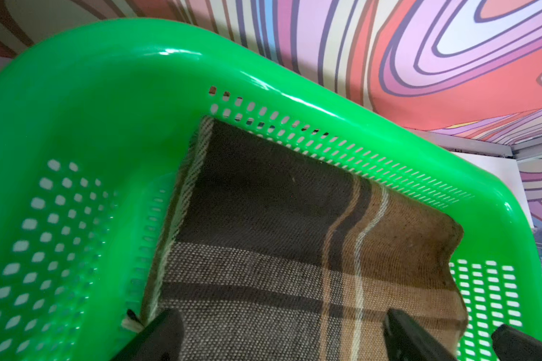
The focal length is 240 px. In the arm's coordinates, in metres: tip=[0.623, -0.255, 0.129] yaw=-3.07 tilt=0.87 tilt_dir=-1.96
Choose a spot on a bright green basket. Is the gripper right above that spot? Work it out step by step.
Bright green basket: at (55, 175)
Spot straight below the gripper: (234, 302)
Error right in the picture ~ -0.085 m
Error up in the picture ~ 0.053 m
Picture right, in the arm's axes = (cos(yaw), sin(yaw)) = (cos(-3.07), sin(-3.07)) = (-0.997, -0.072)
Picture up, in the arm's axes = (-sin(yaw), cos(yaw)) = (0.072, -0.997)
Move = error right * picture right + error up * picture up = -0.085 * (-0.997, -0.072) + 0.053 * (0.072, -0.997) = (0.089, -0.047) m
Goal = tip + move = (0.623, -0.255) + (0.089, -0.047) = (0.712, -0.302) m
Distance to move = sqrt(0.089**2 + (-0.047)**2) = 0.101 m
Lined up (within 0.02 m)? 0.101 >= 0.02, so no
